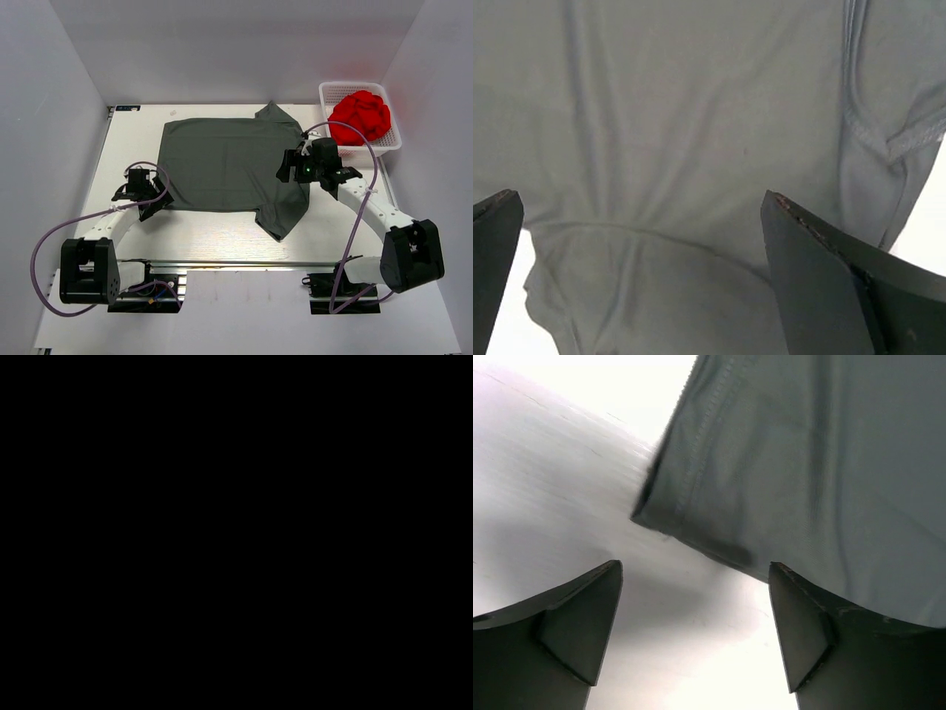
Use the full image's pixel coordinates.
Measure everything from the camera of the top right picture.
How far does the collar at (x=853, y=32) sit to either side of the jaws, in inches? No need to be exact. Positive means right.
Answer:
+4
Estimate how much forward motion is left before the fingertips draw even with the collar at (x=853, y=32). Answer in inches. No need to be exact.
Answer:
4
